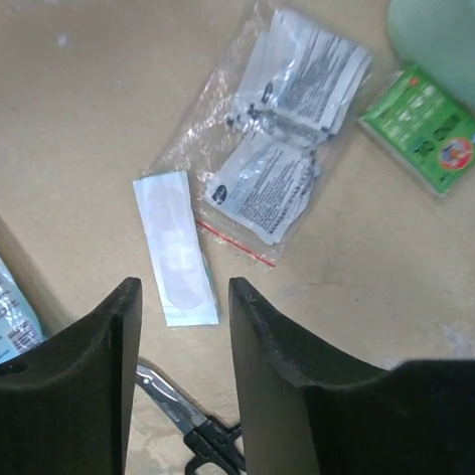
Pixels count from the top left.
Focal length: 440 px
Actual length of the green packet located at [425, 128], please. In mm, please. 55mm.
